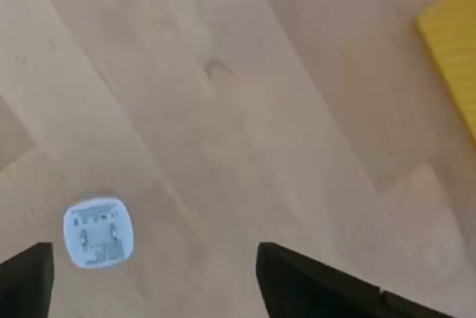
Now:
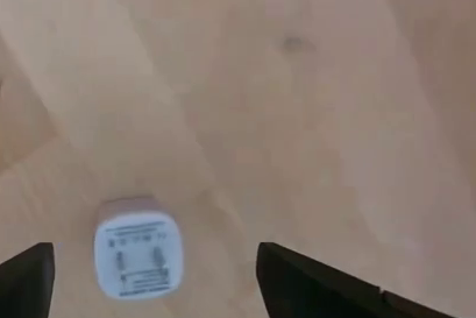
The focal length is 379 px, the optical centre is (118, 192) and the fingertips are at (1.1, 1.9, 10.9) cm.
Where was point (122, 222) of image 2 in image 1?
[84, 206]
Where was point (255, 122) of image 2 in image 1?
[190, 128]
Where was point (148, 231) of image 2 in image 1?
[104, 211]
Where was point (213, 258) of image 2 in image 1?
[165, 238]
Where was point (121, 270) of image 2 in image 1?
[85, 244]
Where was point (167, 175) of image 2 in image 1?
[123, 173]
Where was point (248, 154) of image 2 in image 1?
[187, 152]
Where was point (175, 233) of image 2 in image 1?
[124, 212]
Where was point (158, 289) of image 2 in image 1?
[116, 257]
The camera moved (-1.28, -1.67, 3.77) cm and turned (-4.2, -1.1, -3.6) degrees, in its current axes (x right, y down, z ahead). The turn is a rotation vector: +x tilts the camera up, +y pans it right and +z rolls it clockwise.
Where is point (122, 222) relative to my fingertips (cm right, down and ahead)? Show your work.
Match in image 1: (84, 206)
Lens distortion: small
Corrected for the turn = (84, 206) rotated by (4.2, 1.1, 3.6) degrees = (91, 176)
Disparity in y = 176 - 222 = -46 px
Pixels from centre = 176 - 192 = -16 px
Depth = (focal length × move down - pixels from centre × move ahead) / disparity = (379 × (-1.67) - (-16) × 3.77) / (-46) = (-632.93 - (-60.32)) / (-46) = -572.61 / (-46) = 12.4 cm
Right of the camera = (x - centre x) × depth / focal length = (122 - 118) × 12.4 / 379 = 0.1 cm
Down from the camera = (y - centre y) × depth / focal length = (222 - 192) × 12.4 / 379 = 1.0 cm
From the fingertips = (right, down, depth) - fingertips = (0.1, 1.0, 12.4) - (1.1, 1.9, 10.9) = (-1.0, -0.9, 1.5) cm
Between the fingers? no
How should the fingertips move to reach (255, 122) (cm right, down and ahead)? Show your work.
Match in image 1: (190, 128)
Lens distortion: small
Corrected for the turn = (190, 128) rotated by (4.2, 1.1, 3.6) degrees = (204, 104)
Disparity in x = 204 - 255 = -51 px
Pixels from centre = 204 - 118 = 86 px
Depth = (focal length × move right - pixels from centre × move ahead) / disparity = (379 × (-1.28) - 86 × 3.77) / (-51) = (-485.12 - 324.22) / (-51) = -809.34 / (-51) = 15.9 cm
Right of the camera = (x - centre x) × depth / focal length = (255 - 118) × 15.9 / 379 = 5.7 cm
Down from the camera = (y - centre y) × depth / focal length = (122 - 192) × 15.9 / 379 = -2.9 cm
From the fingertips = (right, down, depth) - fingertips = (5.7, -2.9, 15.9) - (1.1, 1.9, 10.9) = (4.6, -4.8, 5.0) cm
Between the fingers? no
